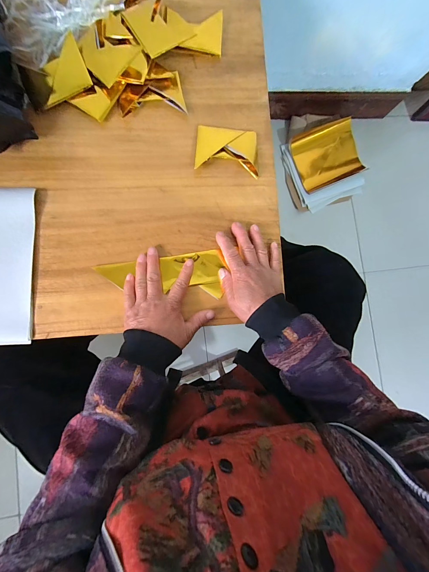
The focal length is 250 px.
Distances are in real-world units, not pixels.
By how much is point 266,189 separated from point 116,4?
1.159ft

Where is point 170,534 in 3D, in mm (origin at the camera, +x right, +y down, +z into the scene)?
(-31, 172, 176)

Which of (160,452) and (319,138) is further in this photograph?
(319,138)

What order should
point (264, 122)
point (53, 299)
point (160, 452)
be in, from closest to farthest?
point (160, 452)
point (53, 299)
point (264, 122)

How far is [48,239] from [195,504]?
36.6 cm

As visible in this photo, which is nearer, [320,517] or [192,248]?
[320,517]

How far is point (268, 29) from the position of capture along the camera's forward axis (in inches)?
26.54

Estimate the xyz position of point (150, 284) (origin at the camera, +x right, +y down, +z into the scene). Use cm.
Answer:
(-9.2, -0.2, 36.1)

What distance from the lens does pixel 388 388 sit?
1.431 m

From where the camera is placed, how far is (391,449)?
25.3 cm

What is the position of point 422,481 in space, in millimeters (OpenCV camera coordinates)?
(160, 151, 198)

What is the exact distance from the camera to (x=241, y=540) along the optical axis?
16.4 cm

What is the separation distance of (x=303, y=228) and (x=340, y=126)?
37.5 centimetres

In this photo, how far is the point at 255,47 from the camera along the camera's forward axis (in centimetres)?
43.1

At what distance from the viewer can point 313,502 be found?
182mm

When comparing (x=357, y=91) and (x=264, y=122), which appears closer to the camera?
(x=264, y=122)

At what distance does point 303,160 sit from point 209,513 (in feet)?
3.267

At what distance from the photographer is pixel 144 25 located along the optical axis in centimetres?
37.9

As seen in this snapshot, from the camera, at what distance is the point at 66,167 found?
0.383 meters

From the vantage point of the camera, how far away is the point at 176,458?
237 millimetres

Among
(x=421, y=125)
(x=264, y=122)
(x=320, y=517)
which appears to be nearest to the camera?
(x=320, y=517)

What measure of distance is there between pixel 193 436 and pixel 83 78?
0.518 metres

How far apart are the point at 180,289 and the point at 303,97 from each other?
2.928ft
